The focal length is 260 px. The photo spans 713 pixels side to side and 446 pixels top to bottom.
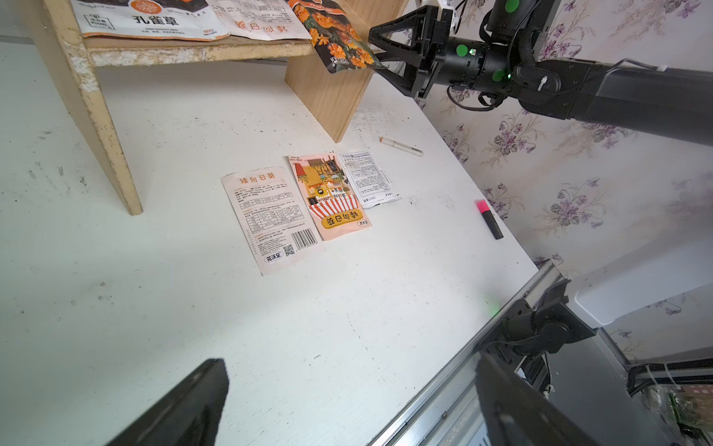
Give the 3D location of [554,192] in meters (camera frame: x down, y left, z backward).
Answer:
(-0.077, -0.530, -0.705)

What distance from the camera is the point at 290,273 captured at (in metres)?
0.399

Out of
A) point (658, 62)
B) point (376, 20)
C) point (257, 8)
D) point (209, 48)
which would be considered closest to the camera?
point (209, 48)

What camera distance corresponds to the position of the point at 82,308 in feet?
0.918

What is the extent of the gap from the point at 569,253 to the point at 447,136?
0.472m

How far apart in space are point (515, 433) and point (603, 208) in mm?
790

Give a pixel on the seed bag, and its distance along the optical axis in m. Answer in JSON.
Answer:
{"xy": [335, 35], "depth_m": 0.350}

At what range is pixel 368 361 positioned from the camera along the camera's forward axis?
38.9 cm

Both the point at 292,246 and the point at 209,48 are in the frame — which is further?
the point at 292,246

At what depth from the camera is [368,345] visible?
1.311ft

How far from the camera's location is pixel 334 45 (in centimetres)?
33.9

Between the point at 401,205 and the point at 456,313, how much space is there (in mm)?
230

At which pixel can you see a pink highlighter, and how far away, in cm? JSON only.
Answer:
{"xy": [489, 219], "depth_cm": 69.1}

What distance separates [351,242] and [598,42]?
2.264 feet

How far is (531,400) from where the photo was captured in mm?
73

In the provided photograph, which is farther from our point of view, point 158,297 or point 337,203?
point 337,203

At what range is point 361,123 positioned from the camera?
66.2 centimetres

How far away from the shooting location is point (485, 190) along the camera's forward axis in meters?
0.835

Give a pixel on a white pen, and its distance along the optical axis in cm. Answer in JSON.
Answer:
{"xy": [402, 146], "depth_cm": 68.7}

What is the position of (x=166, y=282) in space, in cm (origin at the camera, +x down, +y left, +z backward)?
(7.0, 23.8, -32.4)
